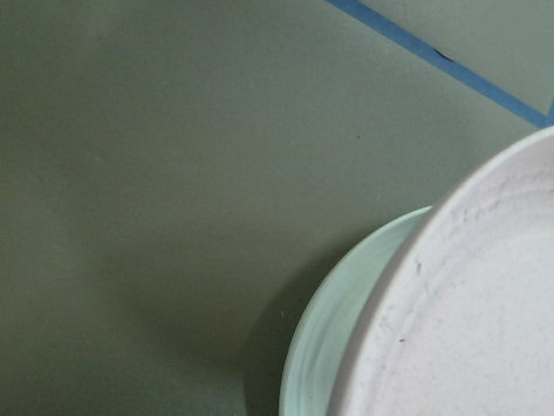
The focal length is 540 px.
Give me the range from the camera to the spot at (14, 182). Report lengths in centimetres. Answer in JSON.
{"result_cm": 26.1}
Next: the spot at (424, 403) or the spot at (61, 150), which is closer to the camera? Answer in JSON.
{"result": "spot at (424, 403)"}
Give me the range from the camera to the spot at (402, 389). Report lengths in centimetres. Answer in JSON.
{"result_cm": 18.0}
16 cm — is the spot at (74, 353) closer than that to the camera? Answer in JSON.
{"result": false}
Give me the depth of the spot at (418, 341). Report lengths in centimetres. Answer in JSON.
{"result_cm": 18.4}
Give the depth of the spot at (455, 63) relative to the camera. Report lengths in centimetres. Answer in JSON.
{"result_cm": 34.5}
